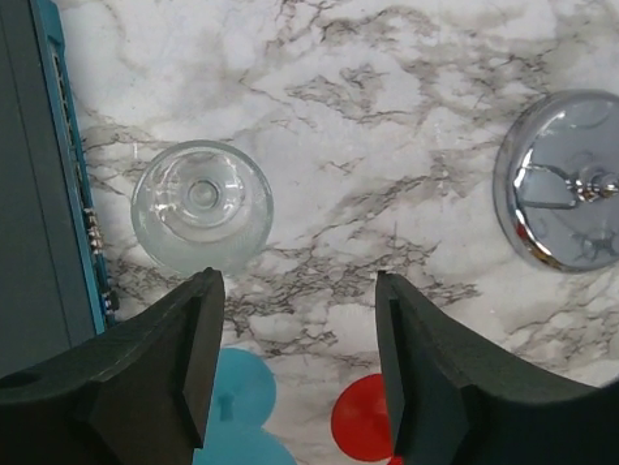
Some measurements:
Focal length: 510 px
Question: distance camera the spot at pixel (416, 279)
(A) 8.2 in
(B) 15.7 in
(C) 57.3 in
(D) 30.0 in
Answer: (B)

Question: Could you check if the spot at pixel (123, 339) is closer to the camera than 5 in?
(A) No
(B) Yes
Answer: (B)

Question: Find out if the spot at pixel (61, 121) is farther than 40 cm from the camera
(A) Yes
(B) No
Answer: (B)

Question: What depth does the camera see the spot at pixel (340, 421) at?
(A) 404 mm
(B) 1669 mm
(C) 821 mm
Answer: (A)

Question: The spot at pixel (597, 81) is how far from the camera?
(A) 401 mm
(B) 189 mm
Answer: (A)

